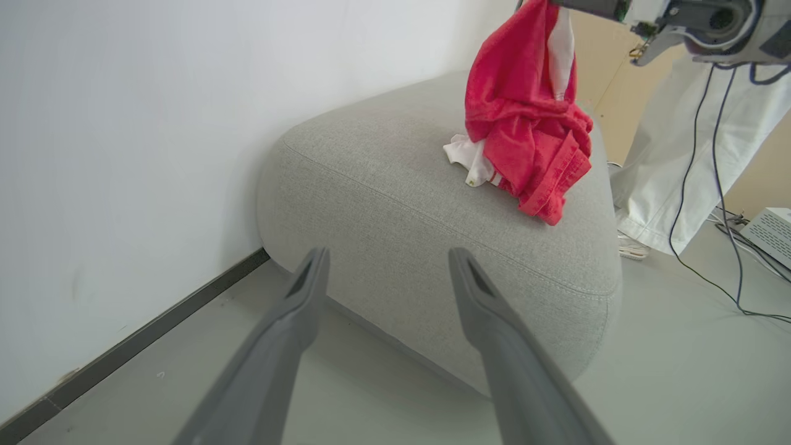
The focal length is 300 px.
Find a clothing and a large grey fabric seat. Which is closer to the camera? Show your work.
Clothing: at (534, 127), depth ≈ 34.9 cm
Large grey fabric seat: at (366, 195), depth ≈ 39.8 cm
Compare the depths: 34.9 < 39.8
Closer to the camera: clothing
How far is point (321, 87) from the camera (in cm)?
56.3
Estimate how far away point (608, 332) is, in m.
0.35
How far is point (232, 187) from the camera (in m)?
0.50
